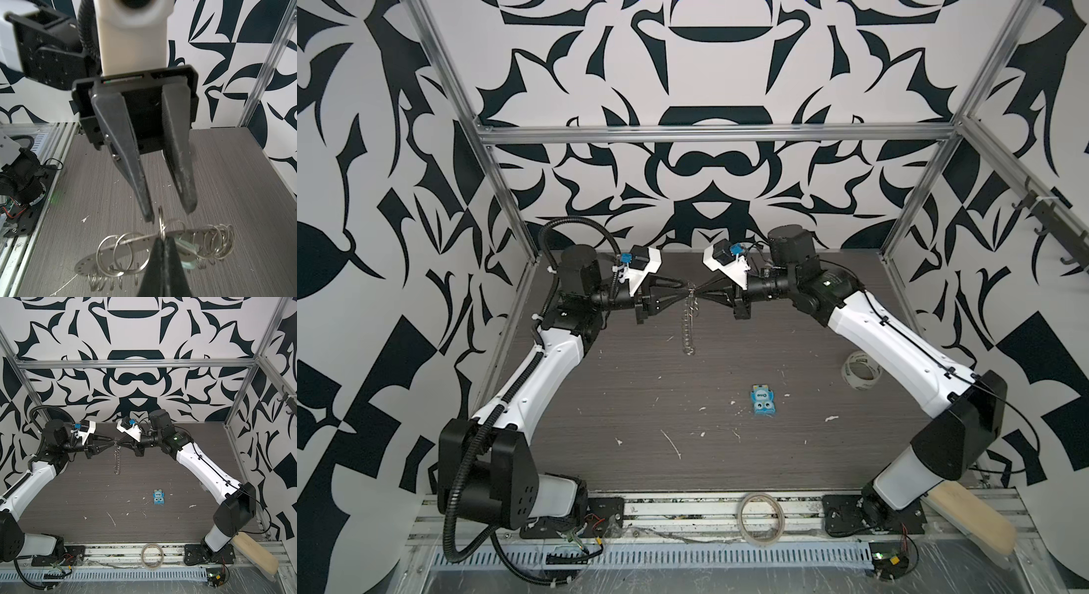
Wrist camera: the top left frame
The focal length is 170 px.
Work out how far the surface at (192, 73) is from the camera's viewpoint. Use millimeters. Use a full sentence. The estimated depth of the surface at (192, 73) from the camera is 138 mm.
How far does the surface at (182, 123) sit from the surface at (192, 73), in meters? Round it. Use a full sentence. Going straight from the surface at (192, 73) to the surface at (182, 123) covers 0.05 m.
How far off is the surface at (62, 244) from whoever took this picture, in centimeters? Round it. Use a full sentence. The surface at (62, 244) is at a depth of 41 cm.
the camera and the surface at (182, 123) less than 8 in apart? Yes
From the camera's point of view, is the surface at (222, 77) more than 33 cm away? Yes
